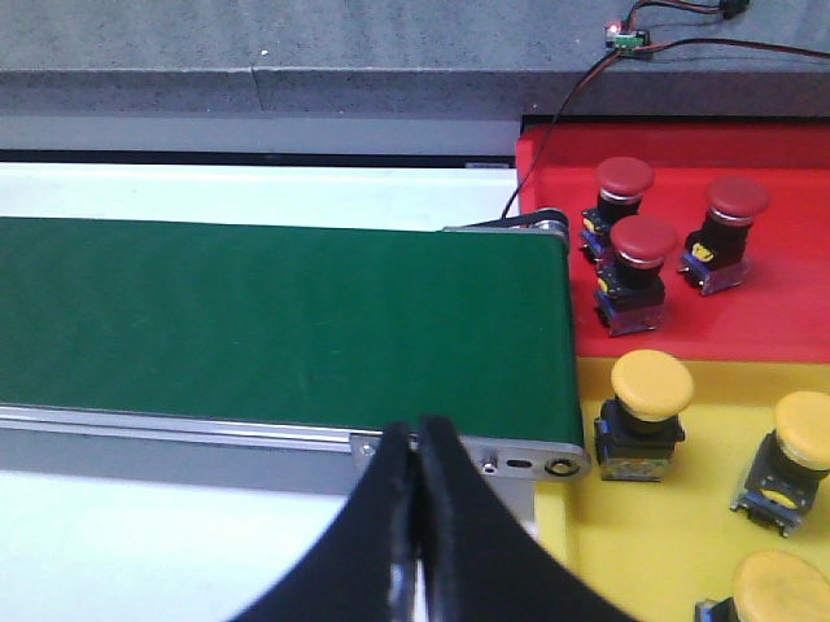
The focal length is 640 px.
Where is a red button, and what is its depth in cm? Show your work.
Location: (624, 175)
Endpoints: (597, 176), (652, 176)
Apparent size = 652 − 597 = 55 px
Physical size ≈ 3.5 cm
Depth = focal length × physical size ÷ apparent size = 640 × 3.5 ÷ 55 = 40.7 cm
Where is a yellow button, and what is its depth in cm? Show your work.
Location: (652, 382)
Endpoints: (626, 354), (678, 412)
Apparent size = √((678 − 626)² + (412 − 354)²) = 78 px
Physical size ≈ 3.6 cm
Depth = focal length × physical size ÷ apparent size = 640 × 3.6 ÷ 78 = 29.5 cm
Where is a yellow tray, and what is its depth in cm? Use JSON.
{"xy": [658, 547], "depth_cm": 32.6}
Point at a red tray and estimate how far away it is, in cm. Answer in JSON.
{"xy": [773, 318], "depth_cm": 42.7}
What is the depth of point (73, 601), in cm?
32.6
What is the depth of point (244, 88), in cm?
52.0
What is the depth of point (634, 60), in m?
0.490
